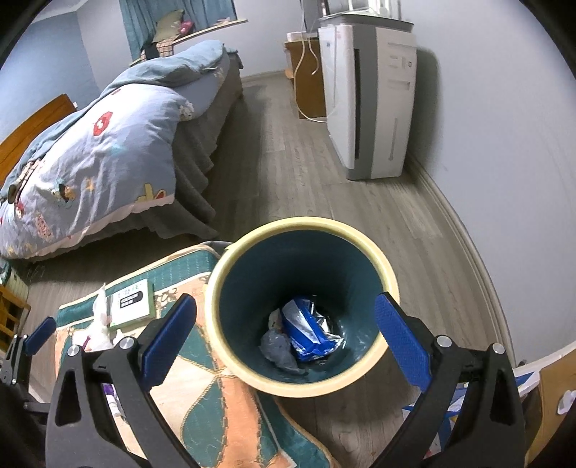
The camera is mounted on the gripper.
[request] depth of the blue wrapper at (x=304, y=333)
[mm]
[reply] Approximately 414 mm
[request] Let me check the distance from pixel (x=300, y=48) to the blue wrapper at (x=304, y=333). [mm]
[reply] Approximately 1267 mm
[request] How far back from the lens is pixel (x=409, y=97) (mm)?
[reply] Approximately 521 mm
[request] Of the two, pixel (x=403, y=201) and pixel (x=361, y=80), which is closest to the camera?
[reply] Pixel (x=361, y=80)
